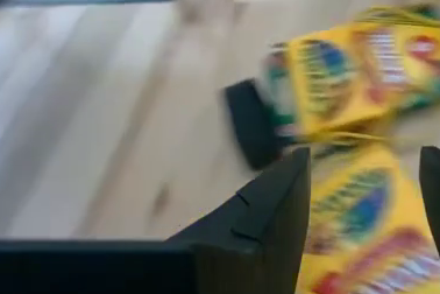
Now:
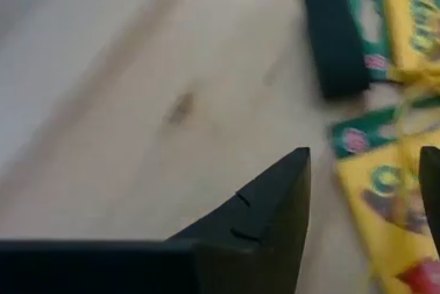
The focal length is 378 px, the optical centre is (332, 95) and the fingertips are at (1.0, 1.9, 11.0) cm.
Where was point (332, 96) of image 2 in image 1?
[257, 166]
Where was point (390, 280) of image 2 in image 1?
[303, 293]
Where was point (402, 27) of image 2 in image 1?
[301, 99]
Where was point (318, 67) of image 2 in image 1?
[242, 148]
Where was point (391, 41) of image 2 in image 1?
[297, 111]
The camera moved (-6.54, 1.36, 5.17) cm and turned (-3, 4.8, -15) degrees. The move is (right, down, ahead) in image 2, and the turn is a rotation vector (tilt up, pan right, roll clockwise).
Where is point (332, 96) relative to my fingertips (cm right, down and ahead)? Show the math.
In image 1: (257, 166)
Lens distortion: small
With the camera's turn undone = (257, 166) rotated by (3, -4.8, 15) degrees = (211, 121)
Parallax in x = 211 - 332 = -121 px
Pixels from centre = 211 - 332 = -121 px
Depth = (focal length × move right - pixels from centre × move ahead) / parallax = (378 × (-6.54) - (-121) × 5.17) / (-121) = (-2472.12 - (-625.57)) / (-121) = -1846.55 / (-121) = 15.3 cm
Right of the camera = (x - centre x) × depth / focal length = (332 - 332) × 15.3 / 378 = 0.0 cm
Down from the camera = (y - centre y) × depth / focal length = (96 - 95) × 15.3 / 378 = 0.0 cm
Offset = (right, down, depth) - fingertips = (0.0, 0.0, 15.3) - (1.0, 1.9, 11.0) = (-1.0, -1.9, 4.3) cm
Between the fingers? no
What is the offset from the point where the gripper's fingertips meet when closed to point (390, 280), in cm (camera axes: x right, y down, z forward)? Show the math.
In image 1: (303, 293)
Lens distortion: small
With the camera's turn undone = (303, 293) rotated by (3, -4.8, 15) degrees = (225, 253)
Parallax in x = 225 - 390 = -165 px
Pixels from centre = 225 - 332 = -107 px
Depth = (focal length × move right - pixels from centre × move ahead) / parallax = (378 × (-6.54) - (-107) × 5.17) / (-165) = (-2472.12 - (-553.19)) / (-165) = -1918.93 / (-165) = 11.6 cm
Right of the camera = (x - centre x) × depth / focal length = (390 - 332) × 11.6 / 378 = 1.8 cm
Down from the camera = (y - centre y) × depth / focal length = (280 - 95) × 11.6 / 378 = 5.7 cm
Offset = (right, down, depth) - fingertips = (1.8, 5.7, 11.6) - (1.0, 1.9, 11.0) = (0.8, 3.8, 0.6) cm
Between the fingers? no
